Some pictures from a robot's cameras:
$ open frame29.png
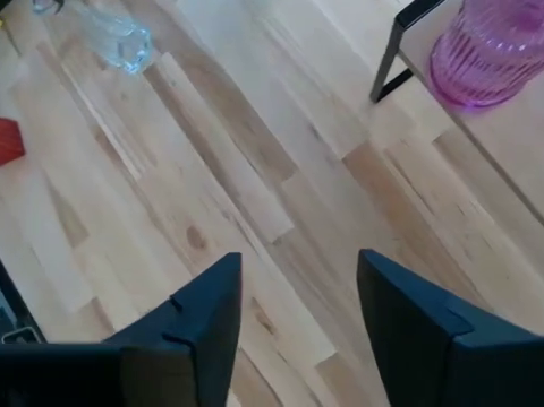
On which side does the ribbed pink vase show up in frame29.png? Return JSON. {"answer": "right"}
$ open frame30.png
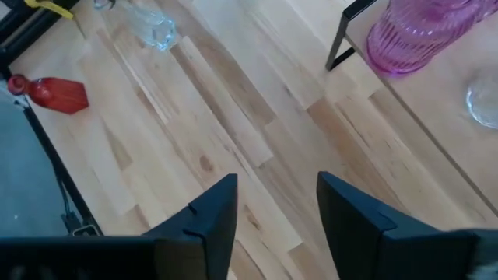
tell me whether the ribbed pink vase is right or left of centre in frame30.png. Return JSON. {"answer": "right"}
